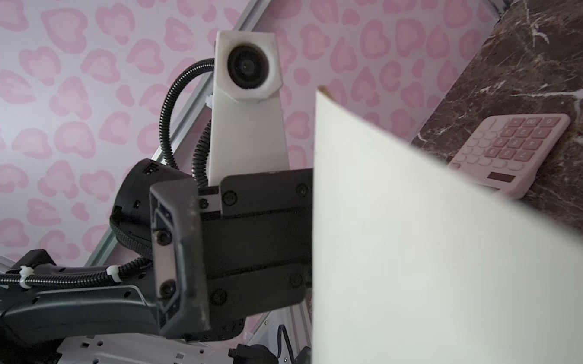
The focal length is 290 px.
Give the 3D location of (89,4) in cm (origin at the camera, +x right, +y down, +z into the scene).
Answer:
(-35.8, -29.9, 54.3)

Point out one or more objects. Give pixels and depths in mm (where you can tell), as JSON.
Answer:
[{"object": "sheet", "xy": [484, 276]}, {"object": "pink calculator", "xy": [511, 150], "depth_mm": 345}]

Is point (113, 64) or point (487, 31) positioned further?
point (487, 31)

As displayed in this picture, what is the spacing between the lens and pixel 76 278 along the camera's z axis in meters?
0.295

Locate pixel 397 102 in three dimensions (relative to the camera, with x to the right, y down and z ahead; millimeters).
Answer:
(247, -170, 649)

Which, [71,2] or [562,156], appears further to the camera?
[71,2]

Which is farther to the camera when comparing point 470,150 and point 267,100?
point 470,150

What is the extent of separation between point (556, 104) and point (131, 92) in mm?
698

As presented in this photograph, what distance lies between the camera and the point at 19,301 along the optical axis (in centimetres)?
29.1

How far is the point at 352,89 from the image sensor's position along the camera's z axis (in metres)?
0.632

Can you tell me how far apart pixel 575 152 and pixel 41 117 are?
0.839m

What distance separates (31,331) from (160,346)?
0.425ft

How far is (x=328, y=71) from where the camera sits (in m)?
0.617

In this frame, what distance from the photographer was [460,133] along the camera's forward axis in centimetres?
47.5

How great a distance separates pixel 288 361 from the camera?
0.551 metres

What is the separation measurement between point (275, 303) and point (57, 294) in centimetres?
25.1

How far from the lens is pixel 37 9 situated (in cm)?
53.9

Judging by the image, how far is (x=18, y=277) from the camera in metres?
0.307
